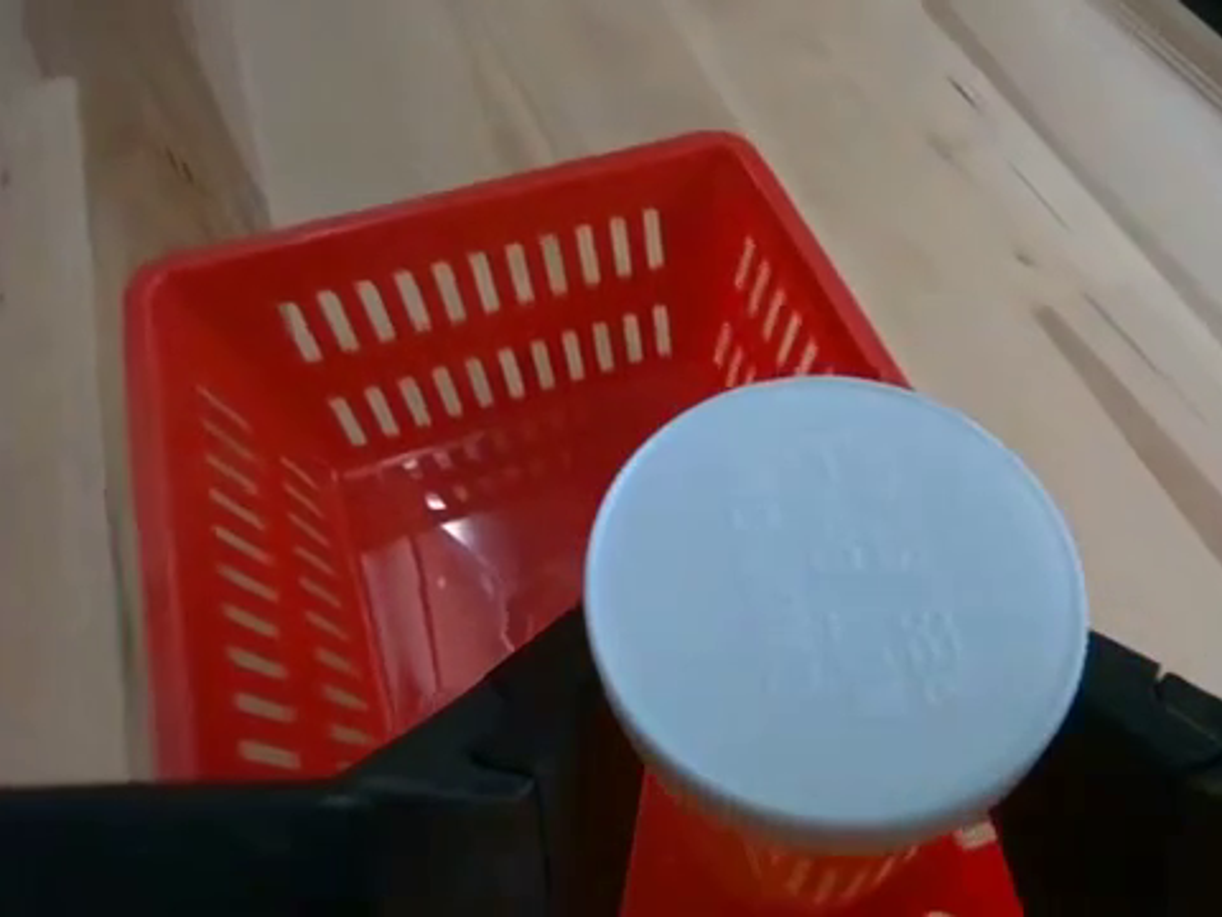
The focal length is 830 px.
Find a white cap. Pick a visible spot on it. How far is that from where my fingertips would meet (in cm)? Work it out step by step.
Where the fingertips would meet: pixel (813, 603), depth ~ 10.9 cm
White cap: pixel (833, 597), depth ~ 7.1 cm
Ahead = object depth - fingertip depth = 7.1 - 10.9 = -3.8 cm
Right of the fingertips ~ -0.2 cm
Down from the fingertips ~ -0.7 cm
Total distance = sqrt(ahead**2 + right**2 + down**2) = sqrt((-3.8)**2 + (-0.2)**2 + (-0.7)**2) = 3.9 cm
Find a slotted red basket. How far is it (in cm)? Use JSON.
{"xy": [416, 360], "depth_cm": 16.6}
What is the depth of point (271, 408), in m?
0.15
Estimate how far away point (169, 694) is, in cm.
10.1
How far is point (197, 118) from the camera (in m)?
0.24
